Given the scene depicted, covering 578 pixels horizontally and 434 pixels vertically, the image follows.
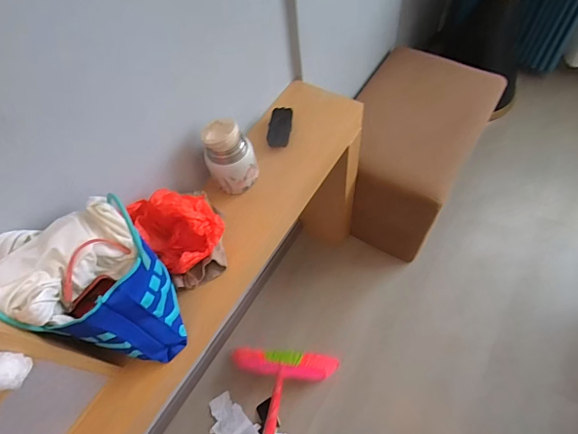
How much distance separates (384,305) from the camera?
4.548 feet

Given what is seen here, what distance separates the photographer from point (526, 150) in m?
1.59

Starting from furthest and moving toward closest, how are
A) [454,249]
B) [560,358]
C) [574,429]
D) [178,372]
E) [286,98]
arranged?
[454,249] > [560,358] > [574,429] > [286,98] > [178,372]

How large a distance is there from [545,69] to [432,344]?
145.6cm

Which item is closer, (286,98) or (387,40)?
(286,98)

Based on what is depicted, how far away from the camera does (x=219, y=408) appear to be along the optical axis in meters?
1.19

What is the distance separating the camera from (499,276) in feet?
4.68

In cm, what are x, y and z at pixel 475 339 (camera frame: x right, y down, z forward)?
(67.9, 44.9, 133.8)

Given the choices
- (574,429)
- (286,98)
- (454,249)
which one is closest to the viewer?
(286,98)

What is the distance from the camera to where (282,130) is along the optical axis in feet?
2.77

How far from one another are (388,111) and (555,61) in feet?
3.57

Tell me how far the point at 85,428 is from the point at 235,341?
750mm

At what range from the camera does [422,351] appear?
52.74 inches

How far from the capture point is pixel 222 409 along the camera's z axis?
1.19 m

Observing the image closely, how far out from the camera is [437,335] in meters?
1.36

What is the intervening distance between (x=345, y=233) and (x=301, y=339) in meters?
0.43

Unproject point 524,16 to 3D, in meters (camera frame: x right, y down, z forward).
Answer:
(1.070, -0.912, 1.665)

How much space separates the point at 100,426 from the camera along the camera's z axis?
1.951 ft

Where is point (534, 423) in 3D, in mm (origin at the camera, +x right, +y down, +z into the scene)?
(775, 652, 1159)

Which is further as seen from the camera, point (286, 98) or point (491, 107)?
point (491, 107)

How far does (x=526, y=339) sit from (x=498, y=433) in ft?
1.08

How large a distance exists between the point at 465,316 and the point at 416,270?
0.24m

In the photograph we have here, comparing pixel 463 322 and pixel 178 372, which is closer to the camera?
pixel 178 372
